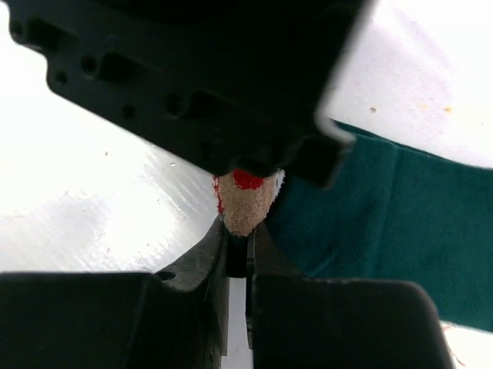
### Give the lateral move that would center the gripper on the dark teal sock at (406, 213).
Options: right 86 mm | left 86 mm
right 86 mm

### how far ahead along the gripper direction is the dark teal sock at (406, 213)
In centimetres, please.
0.8 cm.

